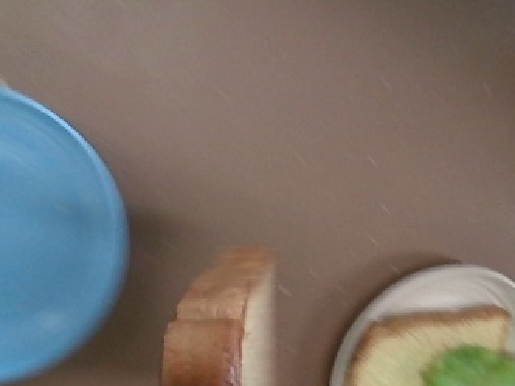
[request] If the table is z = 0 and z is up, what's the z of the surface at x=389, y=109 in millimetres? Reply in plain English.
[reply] Its height is 0 mm.
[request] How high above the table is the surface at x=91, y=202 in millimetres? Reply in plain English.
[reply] It's 17 mm up.
